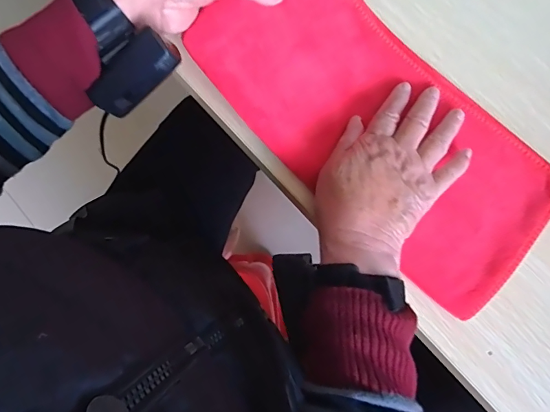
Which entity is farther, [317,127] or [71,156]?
[71,156]

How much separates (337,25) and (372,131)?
10.1cm

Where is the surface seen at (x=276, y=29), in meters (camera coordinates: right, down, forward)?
(0.000, -0.145, 0.338)

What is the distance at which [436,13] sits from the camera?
1.391 ft

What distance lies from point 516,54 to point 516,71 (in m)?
0.020

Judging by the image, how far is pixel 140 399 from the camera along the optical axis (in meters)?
0.164

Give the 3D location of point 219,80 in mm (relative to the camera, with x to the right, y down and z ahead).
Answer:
(-47, -105, 342)

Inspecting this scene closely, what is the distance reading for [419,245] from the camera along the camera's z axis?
35.2 cm

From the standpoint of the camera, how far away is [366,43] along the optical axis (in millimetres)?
373

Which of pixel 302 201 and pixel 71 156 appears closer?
pixel 302 201

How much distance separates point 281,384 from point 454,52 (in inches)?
13.47

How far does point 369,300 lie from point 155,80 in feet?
0.677

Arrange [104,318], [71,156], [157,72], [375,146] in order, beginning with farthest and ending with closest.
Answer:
[71,156], [375,146], [157,72], [104,318]

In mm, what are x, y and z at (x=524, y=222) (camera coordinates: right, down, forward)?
(204, 13, 364)

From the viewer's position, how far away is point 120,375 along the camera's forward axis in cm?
16.5

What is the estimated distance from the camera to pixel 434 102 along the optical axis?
36.8 centimetres

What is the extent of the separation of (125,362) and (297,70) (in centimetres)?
26.8

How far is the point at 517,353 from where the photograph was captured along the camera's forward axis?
36.0 centimetres

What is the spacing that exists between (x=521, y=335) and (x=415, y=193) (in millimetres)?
153

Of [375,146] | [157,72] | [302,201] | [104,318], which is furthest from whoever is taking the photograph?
[302,201]

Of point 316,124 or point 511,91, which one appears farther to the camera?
point 511,91

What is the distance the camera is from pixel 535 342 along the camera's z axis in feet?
1.193

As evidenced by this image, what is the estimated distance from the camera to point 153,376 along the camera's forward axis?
0.175 metres
